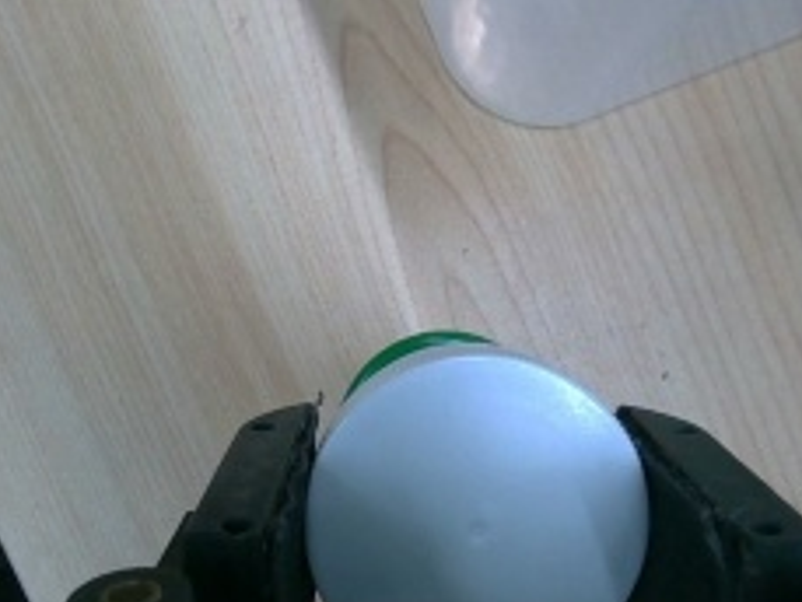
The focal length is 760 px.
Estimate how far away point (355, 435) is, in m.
0.082
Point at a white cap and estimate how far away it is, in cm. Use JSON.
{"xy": [474, 523], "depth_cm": 8.1}
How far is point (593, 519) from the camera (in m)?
0.083
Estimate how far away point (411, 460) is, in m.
0.081
